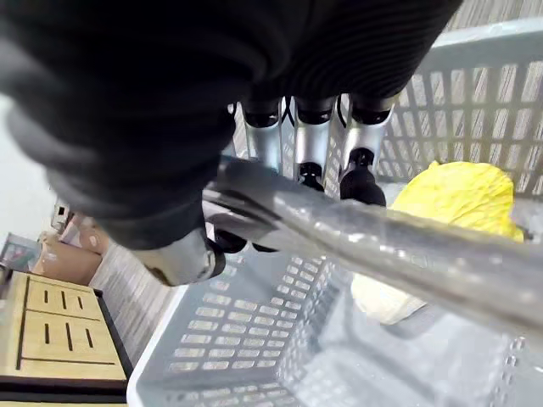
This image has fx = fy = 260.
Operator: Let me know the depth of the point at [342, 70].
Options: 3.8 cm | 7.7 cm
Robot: 7.7 cm
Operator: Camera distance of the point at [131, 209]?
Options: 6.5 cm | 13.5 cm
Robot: 6.5 cm
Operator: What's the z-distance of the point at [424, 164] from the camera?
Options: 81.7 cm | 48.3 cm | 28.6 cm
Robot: 28.6 cm
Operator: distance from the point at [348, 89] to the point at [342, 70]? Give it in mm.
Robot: 11 mm.
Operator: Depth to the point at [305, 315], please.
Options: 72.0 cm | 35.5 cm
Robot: 35.5 cm
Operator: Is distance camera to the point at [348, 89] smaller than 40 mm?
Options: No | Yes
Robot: No
